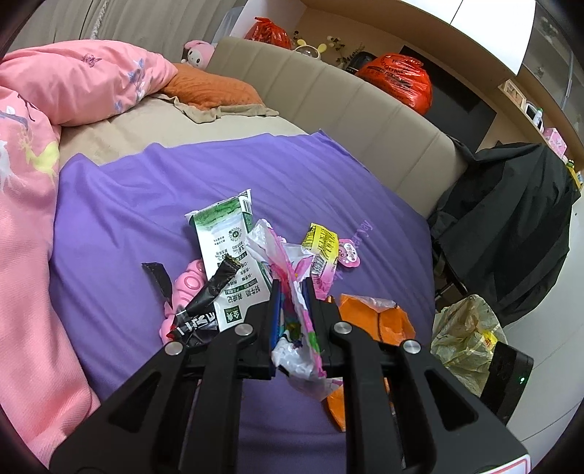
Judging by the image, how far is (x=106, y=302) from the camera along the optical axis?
0.489ft

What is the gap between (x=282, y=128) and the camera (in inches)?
30.40

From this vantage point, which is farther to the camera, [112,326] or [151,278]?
[151,278]

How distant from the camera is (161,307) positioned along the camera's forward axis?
18.0cm

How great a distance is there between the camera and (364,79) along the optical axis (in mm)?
805

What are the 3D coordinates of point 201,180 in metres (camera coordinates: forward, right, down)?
(0.336, -0.143, -0.085)

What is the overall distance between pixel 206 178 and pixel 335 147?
0.65 metres

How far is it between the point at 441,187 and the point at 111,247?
96.7 cm

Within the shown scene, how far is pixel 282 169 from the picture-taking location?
499 mm

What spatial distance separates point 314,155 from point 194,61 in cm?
159.4

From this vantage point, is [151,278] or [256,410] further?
[151,278]

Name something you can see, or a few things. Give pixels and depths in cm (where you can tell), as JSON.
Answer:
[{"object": "pink duvet", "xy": [29, 237]}, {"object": "green milk carton", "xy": [226, 240], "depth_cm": 20.8}, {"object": "black coat", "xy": [510, 219]}, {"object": "pink lid", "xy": [348, 253], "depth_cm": 33.9}, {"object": "purple sheet", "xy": [145, 204], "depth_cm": 25.0}, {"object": "yellowish trash bag", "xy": [463, 328], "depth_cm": 29.0}]

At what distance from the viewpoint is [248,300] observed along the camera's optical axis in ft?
0.58

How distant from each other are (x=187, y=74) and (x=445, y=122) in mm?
1363

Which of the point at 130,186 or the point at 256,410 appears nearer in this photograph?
the point at 256,410

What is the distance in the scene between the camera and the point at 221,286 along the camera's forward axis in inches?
7.17

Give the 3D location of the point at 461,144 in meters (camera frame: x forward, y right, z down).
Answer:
(0.628, 0.670, -0.346)

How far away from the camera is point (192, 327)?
0.513 feet
